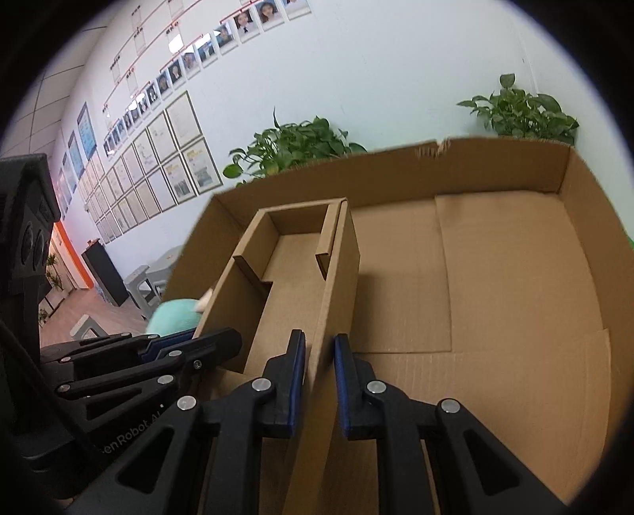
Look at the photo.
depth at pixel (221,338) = 133 mm
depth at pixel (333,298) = 126 mm
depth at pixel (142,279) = 1638 mm
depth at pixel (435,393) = 143 mm
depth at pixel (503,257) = 172 mm
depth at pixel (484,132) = 659 mm
